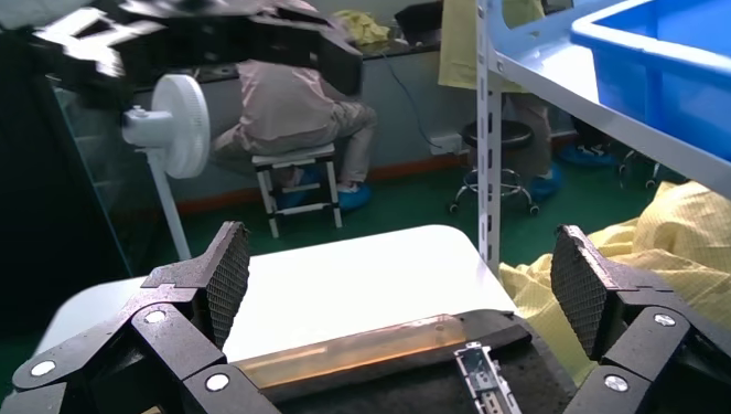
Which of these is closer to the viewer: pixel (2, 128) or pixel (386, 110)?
pixel (2, 128)

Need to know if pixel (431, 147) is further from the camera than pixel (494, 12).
Yes.

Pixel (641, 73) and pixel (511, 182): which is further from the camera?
pixel (511, 182)

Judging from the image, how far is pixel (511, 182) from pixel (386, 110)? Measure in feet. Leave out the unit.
2.5

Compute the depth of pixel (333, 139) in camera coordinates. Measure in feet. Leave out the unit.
7.3

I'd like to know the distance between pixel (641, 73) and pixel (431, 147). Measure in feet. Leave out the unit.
8.1

